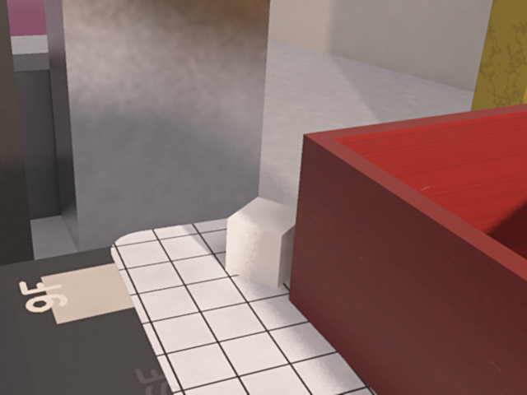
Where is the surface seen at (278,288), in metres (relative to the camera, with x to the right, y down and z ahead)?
(0.007, 0.040, 0.291)

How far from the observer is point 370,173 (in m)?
0.22

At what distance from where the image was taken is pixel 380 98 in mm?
3598

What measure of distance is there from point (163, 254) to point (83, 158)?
1.61 m

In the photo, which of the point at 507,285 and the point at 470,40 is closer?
the point at 507,285

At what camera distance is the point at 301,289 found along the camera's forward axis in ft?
0.89

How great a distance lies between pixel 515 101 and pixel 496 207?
1.87 metres

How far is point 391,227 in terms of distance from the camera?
21.2 centimetres

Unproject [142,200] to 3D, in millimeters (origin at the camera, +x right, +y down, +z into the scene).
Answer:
(-358, 9, 1992)

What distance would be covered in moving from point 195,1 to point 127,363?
5.503ft

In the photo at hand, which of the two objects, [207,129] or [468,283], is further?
[207,129]

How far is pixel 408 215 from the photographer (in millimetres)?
203

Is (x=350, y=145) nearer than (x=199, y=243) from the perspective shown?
Yes

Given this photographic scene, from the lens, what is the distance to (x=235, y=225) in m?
0.29

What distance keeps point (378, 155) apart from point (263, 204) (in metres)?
0.07

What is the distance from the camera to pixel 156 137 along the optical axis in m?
1.92

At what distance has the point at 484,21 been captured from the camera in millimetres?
3647
